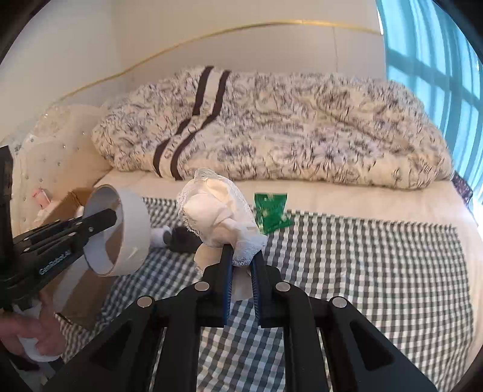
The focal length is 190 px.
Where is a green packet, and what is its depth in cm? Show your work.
Pixel: (270, 218)
Edge pixels: (267, 193), (276, 229)
Size in pixels = sqrt((276 - 267)^2 + (229 - 193)^2) = 37 px
Physical size ≈ 7.5 cm
Depth = focal length * physical size / size in pixels = 190 * 7.5 / 37 = 38.5 cm
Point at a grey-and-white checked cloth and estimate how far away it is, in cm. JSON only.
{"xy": [353, 252], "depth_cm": 28.1}
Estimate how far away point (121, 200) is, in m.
0.123
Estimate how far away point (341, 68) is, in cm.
75.6
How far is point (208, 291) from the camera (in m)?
0.074
